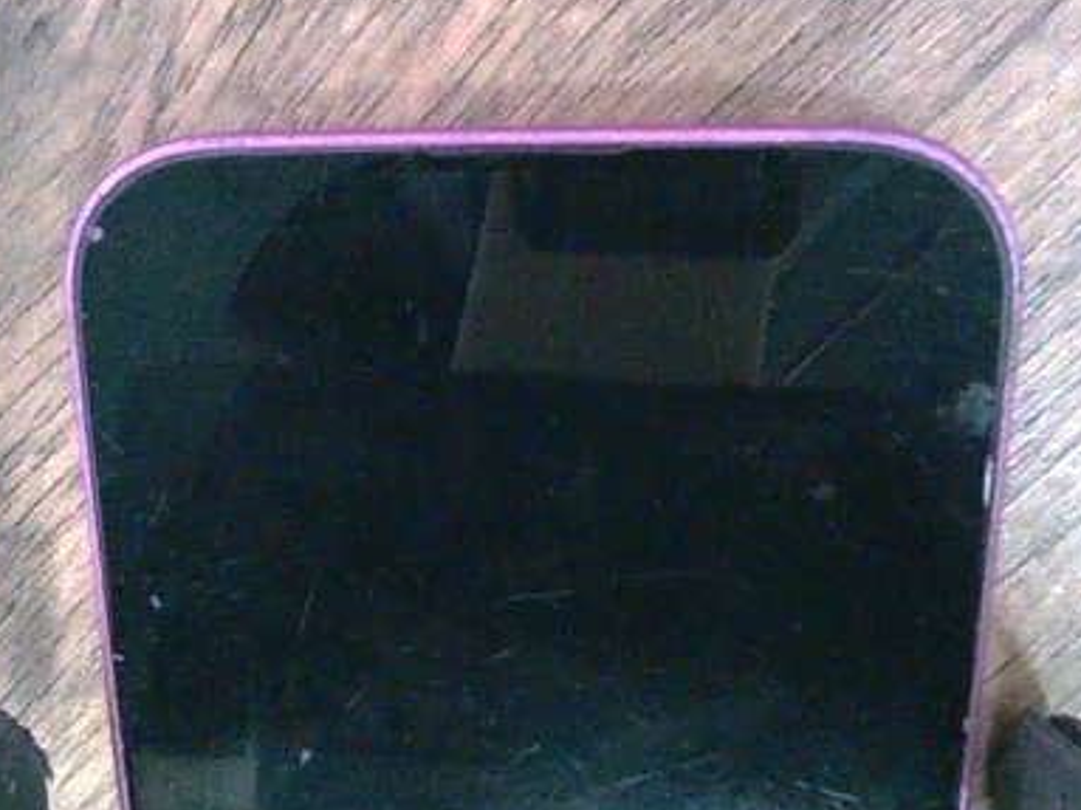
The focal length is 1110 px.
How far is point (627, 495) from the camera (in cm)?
8.5
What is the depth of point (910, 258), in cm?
7.9
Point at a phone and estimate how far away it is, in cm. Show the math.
Location: (543, 469)
Opposite edges: (103, 596), (983, 596)
Apparent size = 983 - 103 = 880 px
Actual size ≈ 7.0 cm
Distance from the camera = focal length · actual size / apparent size = 1110 · 7.0 / 880 = 8.8 cm
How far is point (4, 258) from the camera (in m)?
0.092
